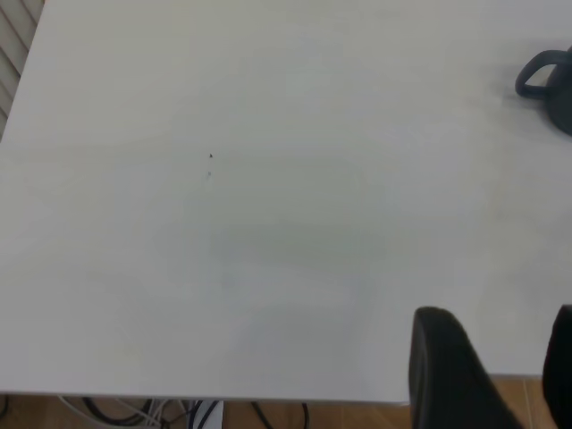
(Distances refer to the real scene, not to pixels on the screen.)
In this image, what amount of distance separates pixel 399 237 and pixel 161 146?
0.853 ft

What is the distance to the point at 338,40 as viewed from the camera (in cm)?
62.9

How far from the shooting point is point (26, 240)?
523mm

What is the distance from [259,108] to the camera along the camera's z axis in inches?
23.15

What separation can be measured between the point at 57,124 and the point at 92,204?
109mm

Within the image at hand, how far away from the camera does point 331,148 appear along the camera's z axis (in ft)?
1.849

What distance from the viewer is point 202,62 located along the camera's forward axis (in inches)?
24.33

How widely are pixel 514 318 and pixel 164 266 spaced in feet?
1.034

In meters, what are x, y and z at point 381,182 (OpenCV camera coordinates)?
(0.089, -0.038, 0.544)

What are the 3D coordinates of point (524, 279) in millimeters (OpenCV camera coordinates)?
(209, 52, 496)

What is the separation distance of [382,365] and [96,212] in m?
0.305

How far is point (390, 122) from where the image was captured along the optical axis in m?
0.577

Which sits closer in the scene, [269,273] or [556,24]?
[269,273]

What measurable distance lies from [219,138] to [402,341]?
27.5cm

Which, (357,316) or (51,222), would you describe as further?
(51,222)

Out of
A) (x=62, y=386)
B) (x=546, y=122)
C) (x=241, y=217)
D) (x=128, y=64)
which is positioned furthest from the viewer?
(x=128, y=64)

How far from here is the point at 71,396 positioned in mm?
463

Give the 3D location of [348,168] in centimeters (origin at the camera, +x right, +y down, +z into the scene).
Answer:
(5.7, -5.3, 55.3)

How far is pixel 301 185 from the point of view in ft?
1.786

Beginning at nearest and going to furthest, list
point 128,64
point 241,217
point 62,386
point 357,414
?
1. point 62,386
2. point 241,217
3. point 128,64
4. point 357,414

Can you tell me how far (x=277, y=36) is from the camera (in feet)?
2.078

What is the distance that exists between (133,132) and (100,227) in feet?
0.367

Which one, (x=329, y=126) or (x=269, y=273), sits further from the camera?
(x=329, y=126)
